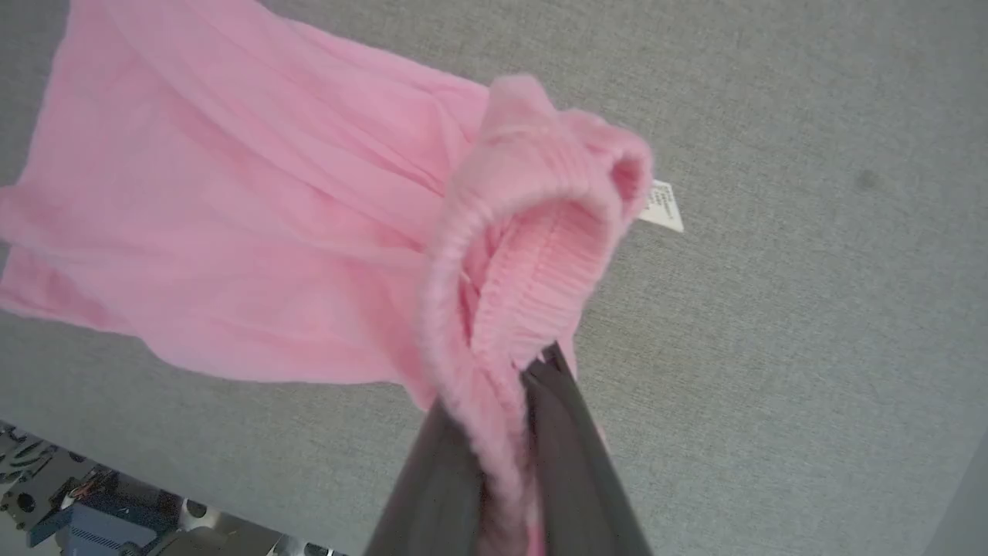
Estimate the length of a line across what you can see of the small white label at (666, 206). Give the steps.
Real size: about 1.7 cm
Endpoints: (660, 225), (673, 188)
Size in pixels = sqrt((673 - 660)^2 + (225 - 188)^2) = 39 px
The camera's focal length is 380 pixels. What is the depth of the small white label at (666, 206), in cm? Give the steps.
Distance from the camera = focal length * real size / size in pixels = 380 * 1.7 / 39 = 16.6 cm
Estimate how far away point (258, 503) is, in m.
0.17
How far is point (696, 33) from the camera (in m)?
0.16
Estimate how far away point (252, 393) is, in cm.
17.3
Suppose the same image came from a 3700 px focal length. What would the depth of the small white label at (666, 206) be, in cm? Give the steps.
Distance from the camera = focal length * real size / size in pixels = 3700 * 1.7 / 39 = 161.3 cm
